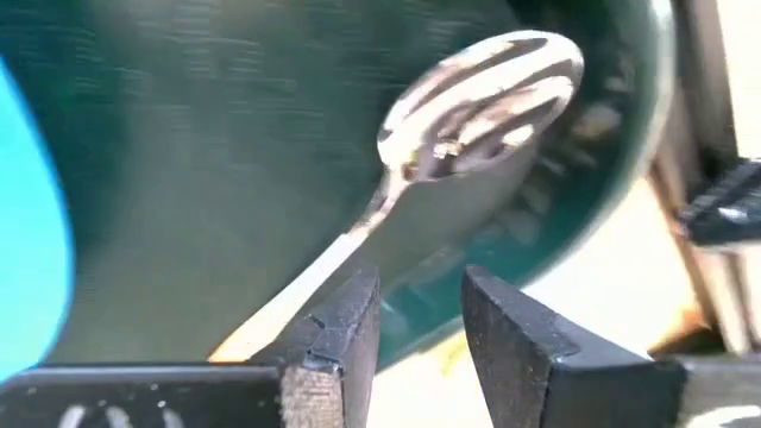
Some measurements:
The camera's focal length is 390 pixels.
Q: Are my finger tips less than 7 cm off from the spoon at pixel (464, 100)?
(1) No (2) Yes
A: 2
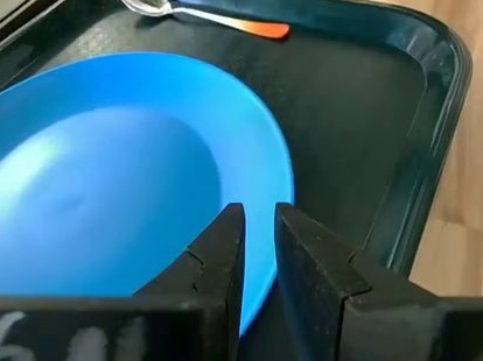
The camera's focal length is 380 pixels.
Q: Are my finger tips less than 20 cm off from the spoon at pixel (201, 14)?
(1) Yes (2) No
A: 2
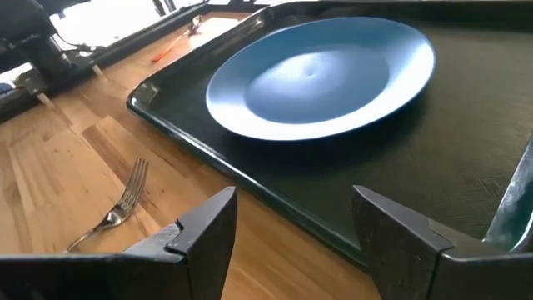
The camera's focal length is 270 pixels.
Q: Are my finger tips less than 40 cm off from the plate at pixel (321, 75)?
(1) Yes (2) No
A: 1
